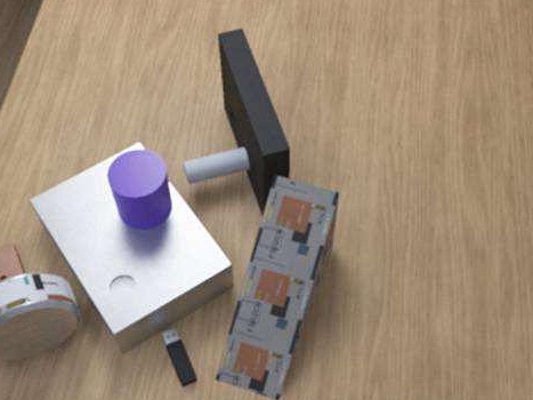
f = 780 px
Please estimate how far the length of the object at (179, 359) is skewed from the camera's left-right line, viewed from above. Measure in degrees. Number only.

66

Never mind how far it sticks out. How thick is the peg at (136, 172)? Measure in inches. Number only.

2

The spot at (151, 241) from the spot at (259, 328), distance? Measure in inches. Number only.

5

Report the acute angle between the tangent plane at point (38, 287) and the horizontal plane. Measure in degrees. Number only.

30

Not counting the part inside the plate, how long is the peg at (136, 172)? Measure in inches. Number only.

2

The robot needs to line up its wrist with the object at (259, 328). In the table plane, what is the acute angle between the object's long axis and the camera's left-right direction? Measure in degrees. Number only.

71

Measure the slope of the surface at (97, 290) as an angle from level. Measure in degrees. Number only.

0

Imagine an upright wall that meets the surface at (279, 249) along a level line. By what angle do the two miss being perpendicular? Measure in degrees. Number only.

30

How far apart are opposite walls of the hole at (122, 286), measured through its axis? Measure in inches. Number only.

1

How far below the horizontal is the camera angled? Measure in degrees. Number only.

57

